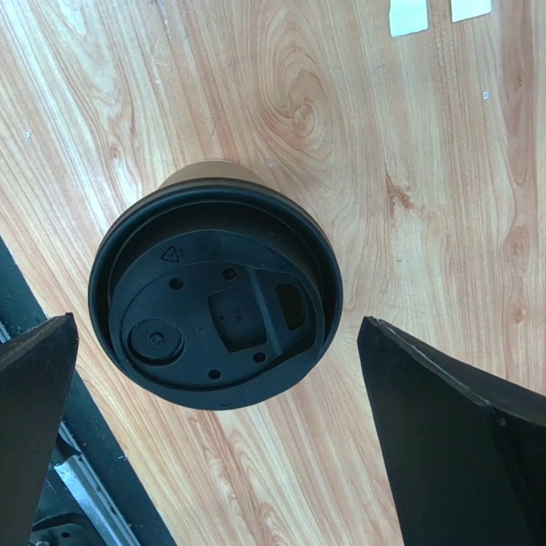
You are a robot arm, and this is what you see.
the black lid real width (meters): 0.09
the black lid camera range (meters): 0.15
